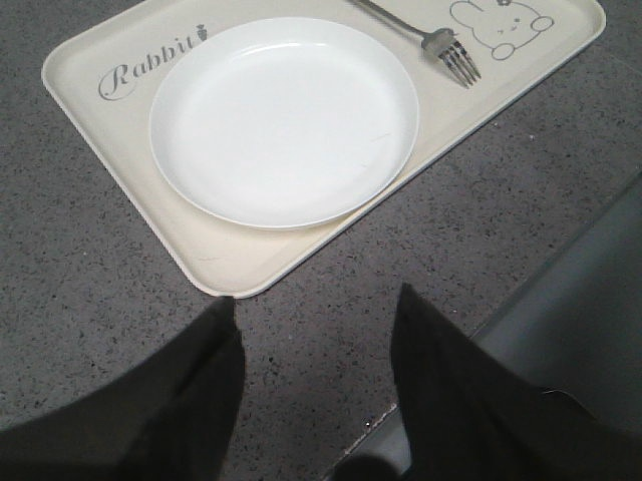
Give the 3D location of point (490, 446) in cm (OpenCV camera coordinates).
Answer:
(2.5, 3.4, 7.3)

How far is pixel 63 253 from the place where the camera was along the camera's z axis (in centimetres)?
31.4

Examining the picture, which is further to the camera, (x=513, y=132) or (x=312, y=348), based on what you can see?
(x=513, y=132)

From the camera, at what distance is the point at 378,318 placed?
0.939ft

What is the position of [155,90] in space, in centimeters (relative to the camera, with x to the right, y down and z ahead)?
(-12.6, -9.7, 37.6)

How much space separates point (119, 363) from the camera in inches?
10.99

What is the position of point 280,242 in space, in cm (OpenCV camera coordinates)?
(-2.6, 1.5, 31.1)

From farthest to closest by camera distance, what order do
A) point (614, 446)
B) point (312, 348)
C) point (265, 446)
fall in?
point (312, 348) > point (265, 446) > point (614, 446)

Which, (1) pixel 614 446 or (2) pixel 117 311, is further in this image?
(2) pixel 117 311

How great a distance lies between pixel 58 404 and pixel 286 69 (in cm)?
26.9

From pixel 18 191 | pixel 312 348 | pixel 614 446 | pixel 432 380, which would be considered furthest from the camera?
pixel 18 191

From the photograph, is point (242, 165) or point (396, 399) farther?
point (242, 165)

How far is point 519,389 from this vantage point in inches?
3.14

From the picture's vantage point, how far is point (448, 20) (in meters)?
0.401

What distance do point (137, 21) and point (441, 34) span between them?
0.247 meters

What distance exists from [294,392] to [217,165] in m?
0.160

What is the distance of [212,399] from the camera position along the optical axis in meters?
0.093

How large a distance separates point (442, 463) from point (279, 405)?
18.9cm

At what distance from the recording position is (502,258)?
30.2cm

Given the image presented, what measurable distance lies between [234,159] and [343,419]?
18.2 centimetres

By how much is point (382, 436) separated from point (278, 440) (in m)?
0.054

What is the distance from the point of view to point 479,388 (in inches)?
3.14

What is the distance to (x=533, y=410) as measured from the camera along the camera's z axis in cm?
7.4
